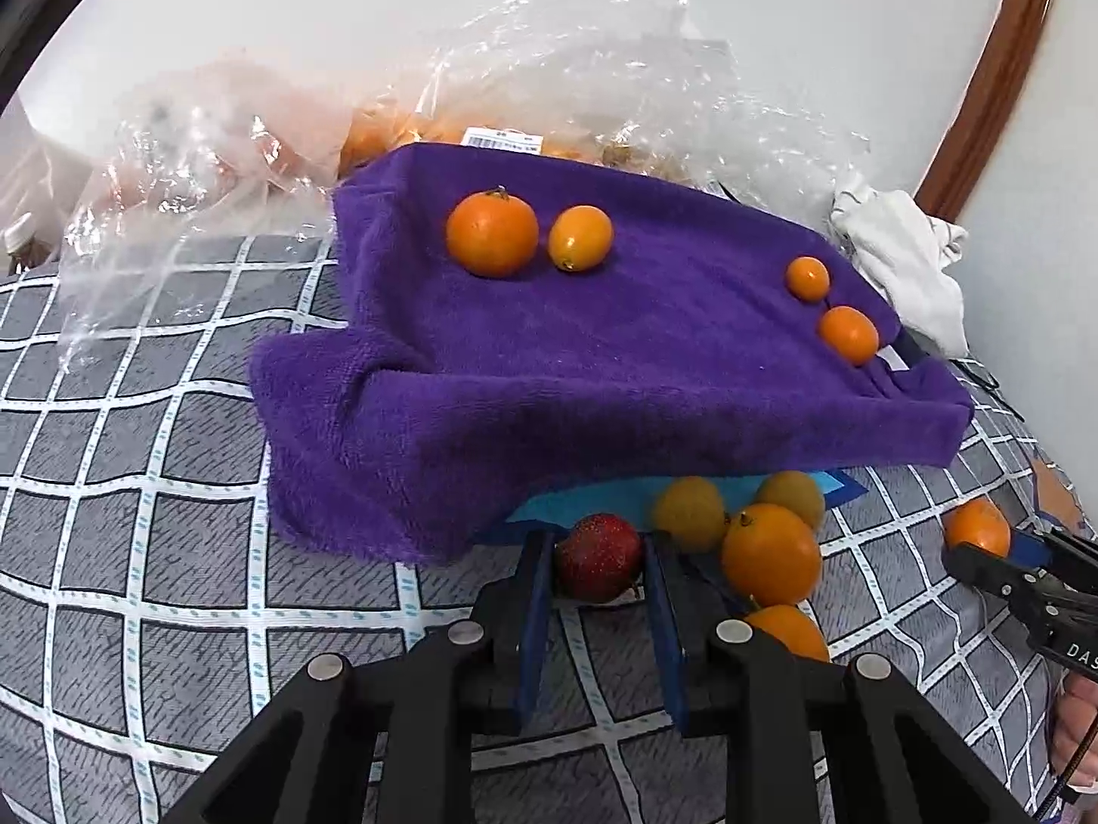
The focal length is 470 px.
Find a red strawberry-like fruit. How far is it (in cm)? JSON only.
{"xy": [598, 561], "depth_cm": 11.0}
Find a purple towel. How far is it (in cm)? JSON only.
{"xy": [463, 397], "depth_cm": 10.9}
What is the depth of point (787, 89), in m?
0.386
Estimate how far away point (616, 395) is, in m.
0.128
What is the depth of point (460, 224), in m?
0.184
